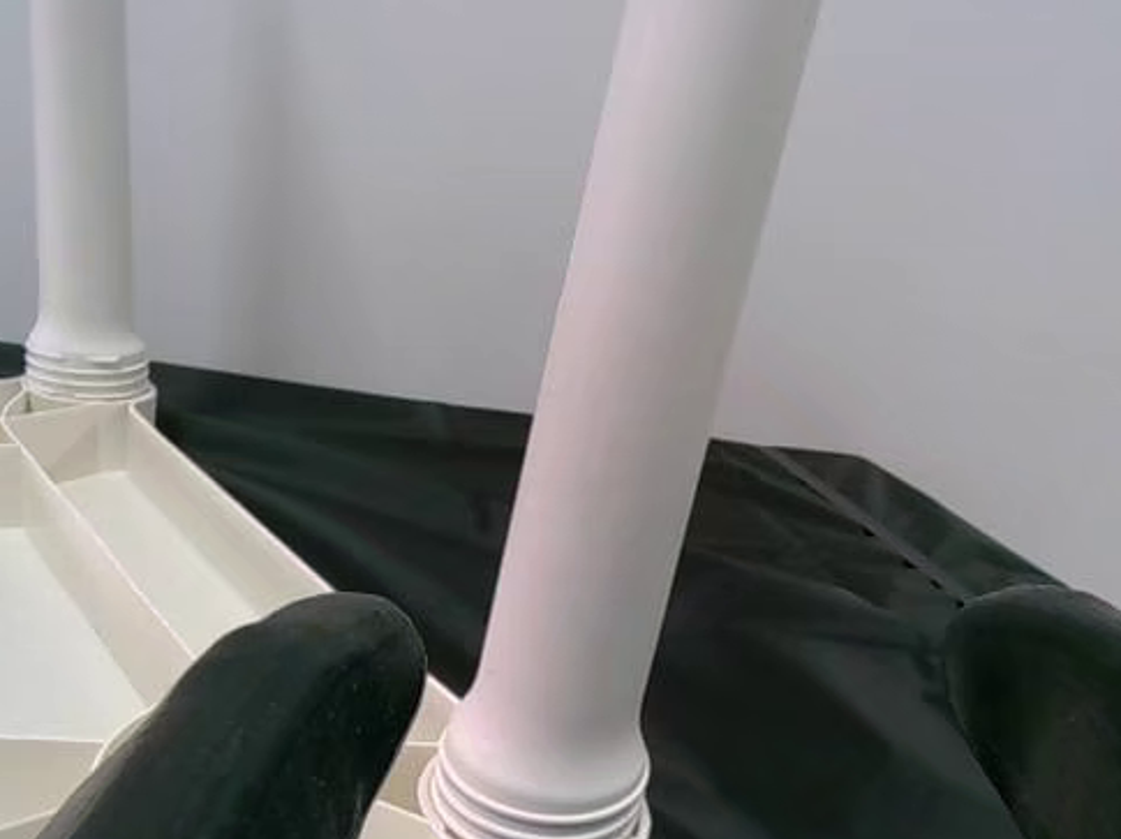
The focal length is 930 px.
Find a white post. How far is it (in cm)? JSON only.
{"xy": [537, 780], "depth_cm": 20.0}
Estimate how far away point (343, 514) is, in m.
0.45
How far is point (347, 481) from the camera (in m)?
0.49
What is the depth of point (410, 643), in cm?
9.8
